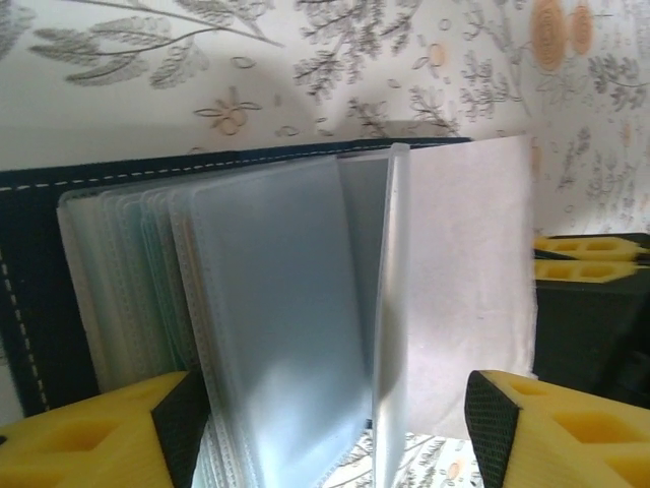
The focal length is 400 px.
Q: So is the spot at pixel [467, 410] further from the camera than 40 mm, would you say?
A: Yep
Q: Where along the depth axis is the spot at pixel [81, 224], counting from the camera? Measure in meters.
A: ~0.089 m
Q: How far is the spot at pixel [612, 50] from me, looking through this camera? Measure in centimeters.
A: ~26.1 cm
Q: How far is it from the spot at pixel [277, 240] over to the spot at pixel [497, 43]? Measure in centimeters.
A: ~15.8 cm
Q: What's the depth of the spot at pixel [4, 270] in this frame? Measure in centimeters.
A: ~8.6 cm
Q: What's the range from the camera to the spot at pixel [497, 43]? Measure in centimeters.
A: ~18.4 cm
